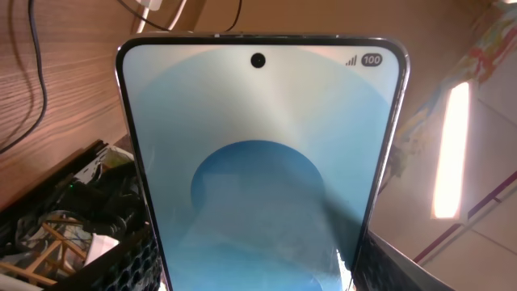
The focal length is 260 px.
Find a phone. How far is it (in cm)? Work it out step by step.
Location: (262, 112)
Endpoints: (136, 162), (384, 162)
Size in the image = 384 − 136 = 248 px
Actual size ≈ 7.0 cm
Distance from the camera = focal length × actual size ÷ size in the image = 260 × 7.0 ÷ 248 = 7.3 cm
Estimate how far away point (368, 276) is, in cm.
8.0
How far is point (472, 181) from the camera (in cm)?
283.3
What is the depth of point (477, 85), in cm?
296.5
